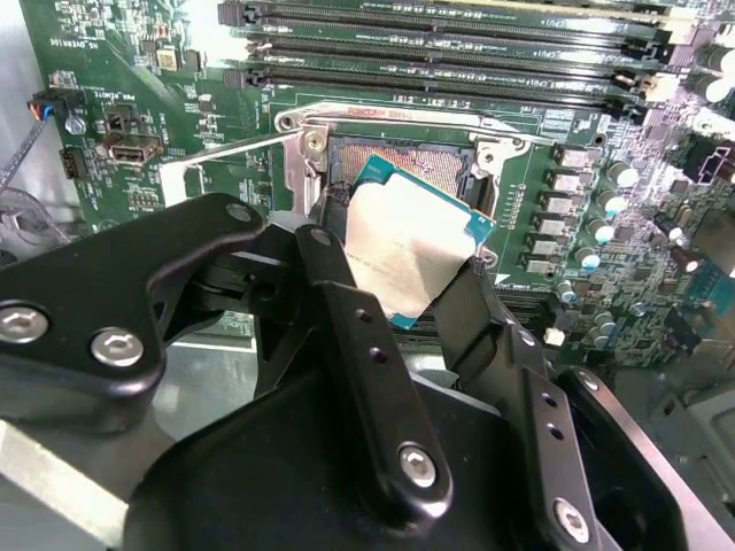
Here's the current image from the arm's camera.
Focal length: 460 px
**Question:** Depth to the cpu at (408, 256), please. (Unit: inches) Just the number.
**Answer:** 6.1

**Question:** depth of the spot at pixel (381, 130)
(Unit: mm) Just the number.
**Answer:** 181

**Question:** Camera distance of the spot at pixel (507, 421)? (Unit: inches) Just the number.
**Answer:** 3.7

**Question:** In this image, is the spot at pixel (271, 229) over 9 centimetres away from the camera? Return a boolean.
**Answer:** true

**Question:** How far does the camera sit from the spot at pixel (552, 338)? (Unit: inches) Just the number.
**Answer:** 8.5

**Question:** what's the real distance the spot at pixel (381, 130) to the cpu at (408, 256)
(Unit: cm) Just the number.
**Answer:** 5.8

